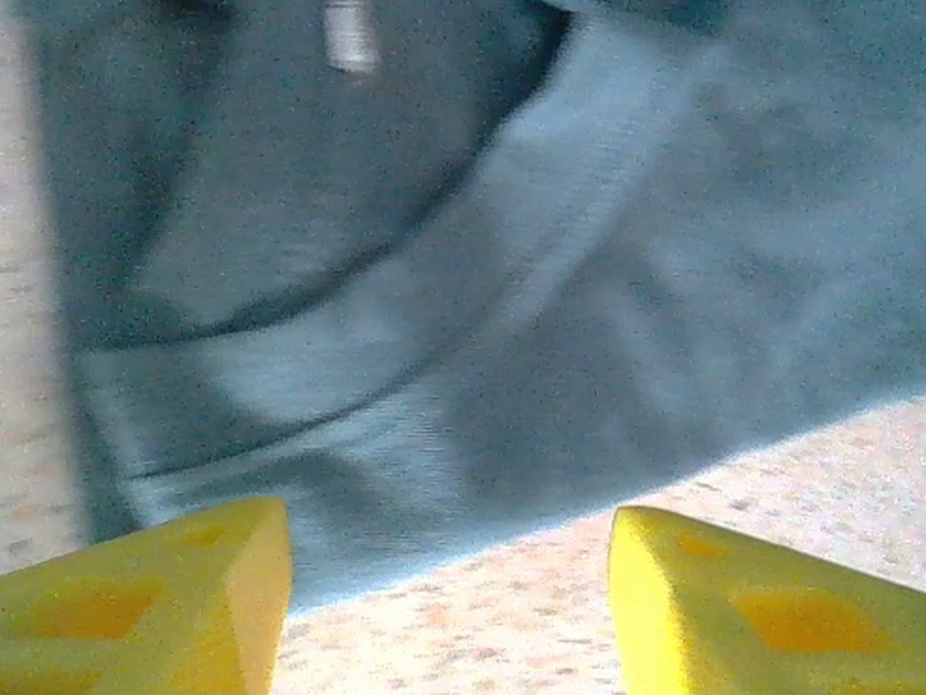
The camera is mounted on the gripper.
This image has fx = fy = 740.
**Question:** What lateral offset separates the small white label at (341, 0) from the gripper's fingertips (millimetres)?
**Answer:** left by 24 mm

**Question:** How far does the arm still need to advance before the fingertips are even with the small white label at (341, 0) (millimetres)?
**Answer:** ~100 mm

